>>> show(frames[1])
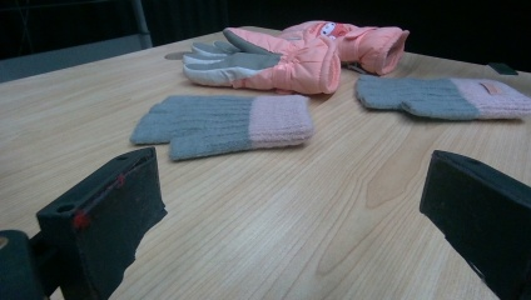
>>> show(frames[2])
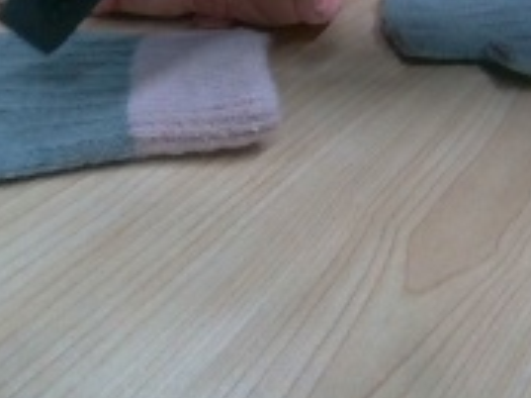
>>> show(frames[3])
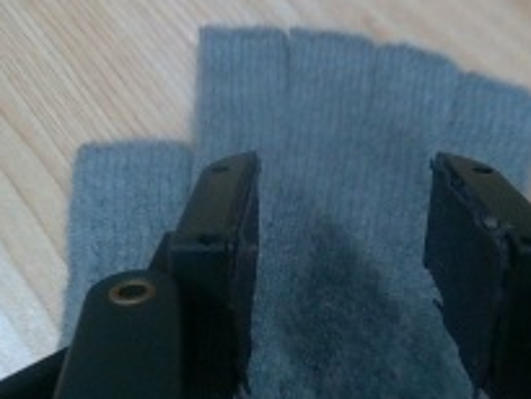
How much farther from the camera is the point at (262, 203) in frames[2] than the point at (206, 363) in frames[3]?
0.136 m
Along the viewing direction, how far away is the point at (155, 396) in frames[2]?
0.150 m
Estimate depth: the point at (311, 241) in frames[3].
0.113 m
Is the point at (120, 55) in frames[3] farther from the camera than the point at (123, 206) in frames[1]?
Yes
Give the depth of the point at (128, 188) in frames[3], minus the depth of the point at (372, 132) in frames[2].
-0.117 m
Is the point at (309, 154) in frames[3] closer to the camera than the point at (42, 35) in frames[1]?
Yes
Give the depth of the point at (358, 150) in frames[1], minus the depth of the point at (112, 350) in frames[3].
0.165 m
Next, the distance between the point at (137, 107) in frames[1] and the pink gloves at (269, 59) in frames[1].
0.159 m
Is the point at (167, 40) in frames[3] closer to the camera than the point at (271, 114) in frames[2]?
Yes
